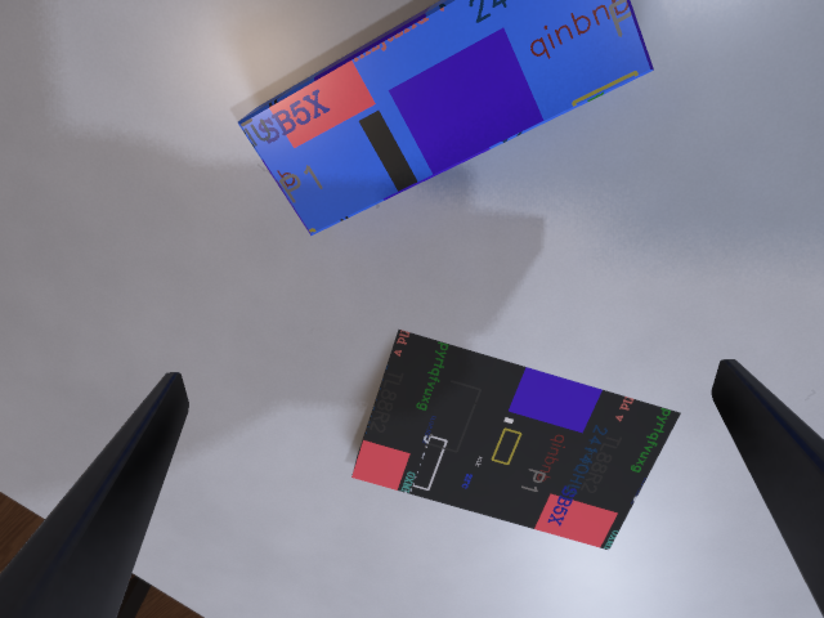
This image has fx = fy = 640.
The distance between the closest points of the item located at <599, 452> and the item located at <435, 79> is 0.045 metres.
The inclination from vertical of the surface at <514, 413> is 80 degrees.
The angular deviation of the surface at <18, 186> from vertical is 90 degrees.
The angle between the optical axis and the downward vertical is 31 degrees.
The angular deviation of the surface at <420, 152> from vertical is 90 degrees.
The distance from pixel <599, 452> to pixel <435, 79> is 0.140 metres.
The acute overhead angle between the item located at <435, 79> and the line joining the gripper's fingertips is 27 degrees.
